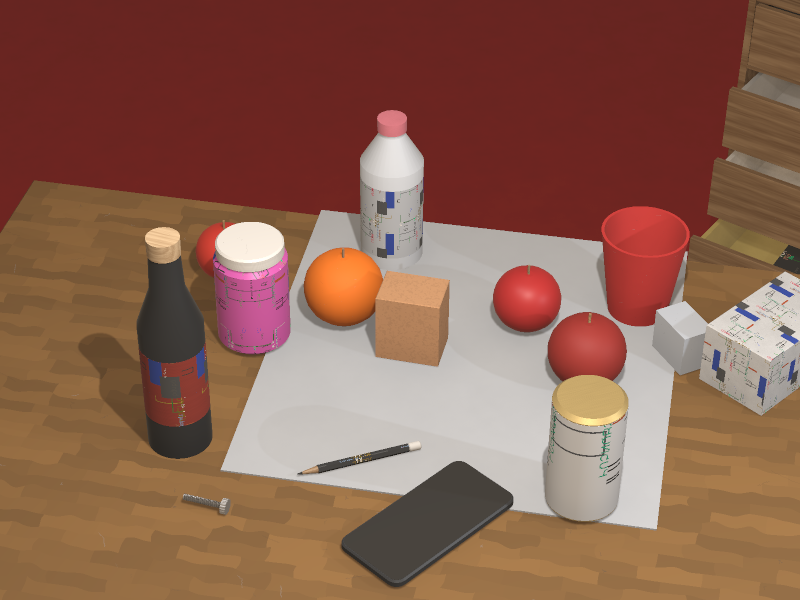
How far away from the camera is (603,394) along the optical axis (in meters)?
1.591

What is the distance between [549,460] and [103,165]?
89.86 inches

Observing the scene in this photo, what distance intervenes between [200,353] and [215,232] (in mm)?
270

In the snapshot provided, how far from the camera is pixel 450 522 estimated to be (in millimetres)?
1628

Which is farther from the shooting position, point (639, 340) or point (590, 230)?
point (590, 230)

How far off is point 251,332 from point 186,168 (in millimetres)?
1986

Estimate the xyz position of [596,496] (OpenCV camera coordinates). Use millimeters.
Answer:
(172, 172, 1618)

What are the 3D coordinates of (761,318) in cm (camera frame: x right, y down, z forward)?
(34.6, 1.8, 176.5)

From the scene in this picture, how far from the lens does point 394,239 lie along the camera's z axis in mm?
1909

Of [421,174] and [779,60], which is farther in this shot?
[779,60]

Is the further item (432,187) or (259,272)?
(432,187)

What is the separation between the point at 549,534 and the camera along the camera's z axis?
1.631m

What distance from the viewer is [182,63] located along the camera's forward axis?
4.066 meters

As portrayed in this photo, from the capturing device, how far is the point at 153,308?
1614mm

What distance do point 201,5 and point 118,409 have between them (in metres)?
2.640

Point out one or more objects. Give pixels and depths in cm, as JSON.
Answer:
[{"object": "box", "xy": [756, 346], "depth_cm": 173.2}, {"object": "can", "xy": [586, 447], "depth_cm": 158.1}]

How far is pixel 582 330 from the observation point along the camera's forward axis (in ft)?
5.728

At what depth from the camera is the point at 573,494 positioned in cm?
161.8
